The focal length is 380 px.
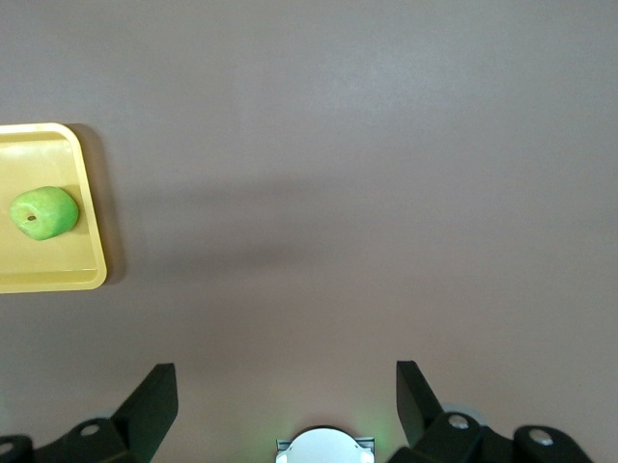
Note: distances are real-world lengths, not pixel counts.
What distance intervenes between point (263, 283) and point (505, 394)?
0.486 meters

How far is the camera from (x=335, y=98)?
1.784 ft

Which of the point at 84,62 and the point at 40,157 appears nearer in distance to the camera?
the point at 84,62

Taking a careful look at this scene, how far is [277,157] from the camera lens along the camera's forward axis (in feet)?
1.869

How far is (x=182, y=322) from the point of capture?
0.654 metres

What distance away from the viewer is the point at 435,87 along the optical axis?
0.535 m

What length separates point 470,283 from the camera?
24.29 inches

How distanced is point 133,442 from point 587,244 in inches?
27.23

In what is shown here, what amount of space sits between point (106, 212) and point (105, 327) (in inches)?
8.37

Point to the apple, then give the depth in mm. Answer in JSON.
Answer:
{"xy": [43, 212], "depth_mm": 532}

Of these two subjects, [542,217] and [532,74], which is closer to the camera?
[532,74]

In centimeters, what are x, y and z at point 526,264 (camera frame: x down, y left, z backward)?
(5.2, -35.2, -60.5)

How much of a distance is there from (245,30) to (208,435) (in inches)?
28.22

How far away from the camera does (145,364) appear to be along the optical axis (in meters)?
0.680

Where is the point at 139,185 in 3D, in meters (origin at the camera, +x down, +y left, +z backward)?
(-0.075, 0.271, -0.588)

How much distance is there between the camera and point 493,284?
0.616m

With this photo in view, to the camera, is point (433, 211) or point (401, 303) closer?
point (433, 211)

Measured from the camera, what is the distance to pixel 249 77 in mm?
539
